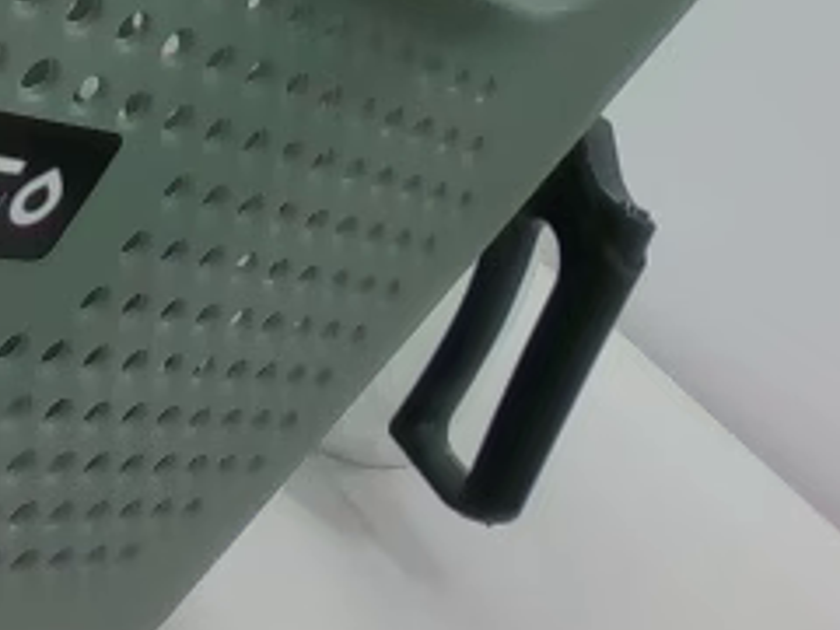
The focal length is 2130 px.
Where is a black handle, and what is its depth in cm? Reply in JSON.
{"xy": [582, 204], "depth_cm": 54.0}
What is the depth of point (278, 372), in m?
0.358
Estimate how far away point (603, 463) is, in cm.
75.8
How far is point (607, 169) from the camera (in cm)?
54.6
